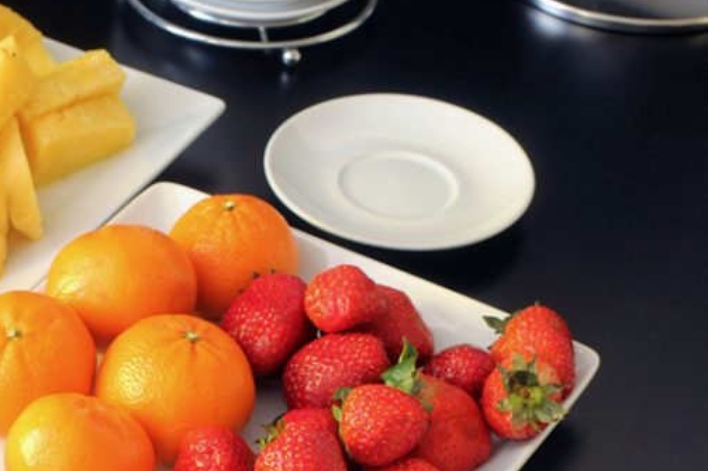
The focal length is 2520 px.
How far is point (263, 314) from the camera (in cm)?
101.7
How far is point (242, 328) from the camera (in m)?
1.020
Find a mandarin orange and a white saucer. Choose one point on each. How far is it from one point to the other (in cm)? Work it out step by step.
Mandarin orange: pixel (176, 378), depth ≈ 97.9 cm
White saucer: pixel (400, 170), depth ≈ 115.4 cm
Gap in the image plane ≈ 14.4 cm
Depth gap = 115.4 − 97.9 = 17.5 cm
Total distance = √(gap in the image plane² + depth gap²) = √(14.4² + 17.5²) = 22.7 cm
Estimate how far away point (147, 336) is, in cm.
98.9
